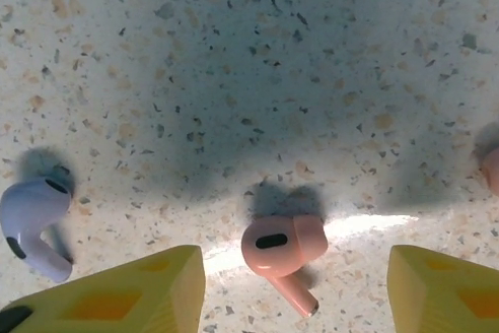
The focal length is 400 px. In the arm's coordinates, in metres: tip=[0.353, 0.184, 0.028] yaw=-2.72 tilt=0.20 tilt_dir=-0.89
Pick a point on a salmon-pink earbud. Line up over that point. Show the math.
Salmon-pink earbud: at (278, 245)
Spot straight below the gripper: (296, 254)
Gap right in the picture ~ -0.004 m
Gap up in the picture ~ 0.003 m
Picture right, in the arm's axes = (cos(yaw), sin(yaw)) = (cos(-2.72), sin(-2.72)) = (-0.912, -0.409)
Picture up, in the arm's axes = (-sin(yaw), cos(yaw)) = (0.409, -0.912)
Move = gap right * picture right + gap up * picture up = -0.004 * (-0.912, -0.409) + 0.003 * (0.409, -0.912) = (0.005, -0.001) m
New position = tip + move = (0.353, 0.184) + (0.005, -0.001) = (0.358, 0.183) m
Distance to move = sqrt(0.005**2 + (-0.001)**2) = 0.005 m
Already lined up (within 0.02 m)? 0.005 < 0.02, so yes
